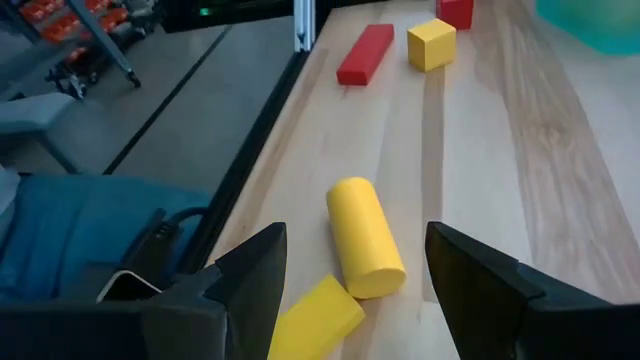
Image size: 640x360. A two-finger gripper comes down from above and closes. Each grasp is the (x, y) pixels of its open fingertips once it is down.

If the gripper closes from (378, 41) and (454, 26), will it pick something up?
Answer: No

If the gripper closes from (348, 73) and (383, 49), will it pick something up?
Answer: No

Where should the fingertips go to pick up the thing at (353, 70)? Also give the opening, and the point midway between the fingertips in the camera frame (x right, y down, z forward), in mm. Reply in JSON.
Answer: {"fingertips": [[341, 52], [414, 36]], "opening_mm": 75, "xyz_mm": [56, -141, 335]}

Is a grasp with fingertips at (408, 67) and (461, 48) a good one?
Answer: Yes

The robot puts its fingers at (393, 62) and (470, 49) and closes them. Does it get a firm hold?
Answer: Yes

